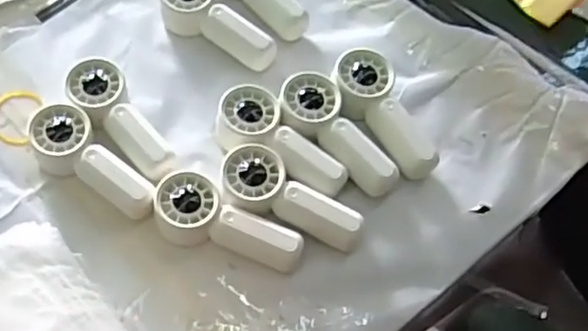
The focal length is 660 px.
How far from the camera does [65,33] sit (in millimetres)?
559

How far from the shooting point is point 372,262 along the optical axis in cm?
48.2

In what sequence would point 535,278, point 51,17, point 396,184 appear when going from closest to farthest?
point 396,184
point 51,17
point 535,278

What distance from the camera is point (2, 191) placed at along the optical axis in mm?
484

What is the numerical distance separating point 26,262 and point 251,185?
17.3 centimetres

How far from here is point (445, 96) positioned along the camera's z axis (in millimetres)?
561

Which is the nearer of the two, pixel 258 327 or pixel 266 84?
pixel 258 327

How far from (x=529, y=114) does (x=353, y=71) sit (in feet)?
0.489

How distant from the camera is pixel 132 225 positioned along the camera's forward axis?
47.7 cm

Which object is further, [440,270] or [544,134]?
[544,134]

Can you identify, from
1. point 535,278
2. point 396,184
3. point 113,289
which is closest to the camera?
point 113,289

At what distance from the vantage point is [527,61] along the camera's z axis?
588mm

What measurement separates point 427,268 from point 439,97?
0.154 m

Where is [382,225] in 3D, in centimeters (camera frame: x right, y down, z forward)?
(6.5, 4.6, 50.0)

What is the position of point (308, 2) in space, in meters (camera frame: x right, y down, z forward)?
(0.011, -0.143, 0.599)

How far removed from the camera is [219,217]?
457 mm

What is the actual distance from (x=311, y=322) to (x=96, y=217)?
0.581 ft

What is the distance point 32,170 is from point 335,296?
252mm

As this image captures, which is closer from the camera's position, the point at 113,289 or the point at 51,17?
the point at 113,289

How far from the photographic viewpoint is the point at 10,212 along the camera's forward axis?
476mm

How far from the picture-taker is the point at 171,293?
456mm

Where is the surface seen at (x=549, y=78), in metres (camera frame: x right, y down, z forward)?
(0.208, -0.070, 0.581)

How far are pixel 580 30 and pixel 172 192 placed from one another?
0.391 metres
